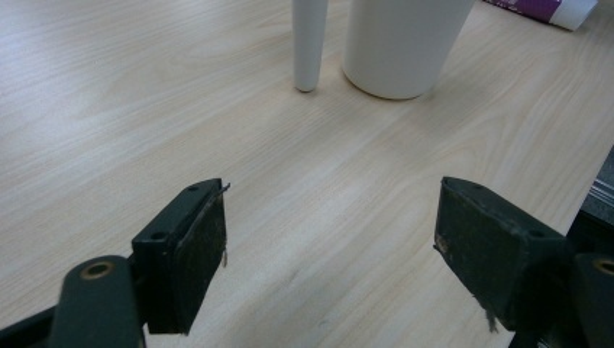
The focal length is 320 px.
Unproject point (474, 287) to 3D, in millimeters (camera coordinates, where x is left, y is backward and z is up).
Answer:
(-45, -83, -30)

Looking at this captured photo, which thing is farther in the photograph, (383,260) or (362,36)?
(362,36)

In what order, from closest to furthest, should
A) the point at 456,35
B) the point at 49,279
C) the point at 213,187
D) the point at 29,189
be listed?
the point at 213,187 → the point at 49,279 → the point at 29,189 → the point at 456,35

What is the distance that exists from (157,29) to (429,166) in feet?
0.79

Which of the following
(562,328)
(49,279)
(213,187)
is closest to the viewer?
(562,328)

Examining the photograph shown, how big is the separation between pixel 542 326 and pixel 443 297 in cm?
7.3

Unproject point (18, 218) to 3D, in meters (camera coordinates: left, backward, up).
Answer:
(0.138, -0.149, -0.021)

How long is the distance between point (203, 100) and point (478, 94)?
19.9 centimetres

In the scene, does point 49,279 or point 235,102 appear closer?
point 49,279

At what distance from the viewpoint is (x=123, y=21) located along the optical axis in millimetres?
266

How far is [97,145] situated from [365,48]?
0.564 ft

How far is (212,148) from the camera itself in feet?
0.60

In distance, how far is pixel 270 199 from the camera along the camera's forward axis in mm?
165

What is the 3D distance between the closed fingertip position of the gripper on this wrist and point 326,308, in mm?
53

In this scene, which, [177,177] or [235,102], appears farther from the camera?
[235,102]

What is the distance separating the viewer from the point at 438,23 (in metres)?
0.18

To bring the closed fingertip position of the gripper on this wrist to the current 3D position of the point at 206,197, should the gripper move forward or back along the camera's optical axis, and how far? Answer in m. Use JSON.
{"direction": "back", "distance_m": 0.029}

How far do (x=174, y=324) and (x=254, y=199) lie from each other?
3.90 inches

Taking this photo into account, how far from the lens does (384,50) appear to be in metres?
0.20

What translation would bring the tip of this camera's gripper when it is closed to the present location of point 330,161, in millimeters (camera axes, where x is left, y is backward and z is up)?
(-4, -71, 15)

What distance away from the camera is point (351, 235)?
155mm

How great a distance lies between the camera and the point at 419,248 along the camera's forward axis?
0.15 meters

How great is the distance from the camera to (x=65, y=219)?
0.15 metres

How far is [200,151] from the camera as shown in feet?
0.60

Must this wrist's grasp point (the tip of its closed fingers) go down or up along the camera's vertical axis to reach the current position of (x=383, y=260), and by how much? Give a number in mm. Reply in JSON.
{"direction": "down", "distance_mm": 33}

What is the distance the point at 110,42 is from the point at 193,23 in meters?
0.07

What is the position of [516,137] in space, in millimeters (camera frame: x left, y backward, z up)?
(-140, -209, 25)
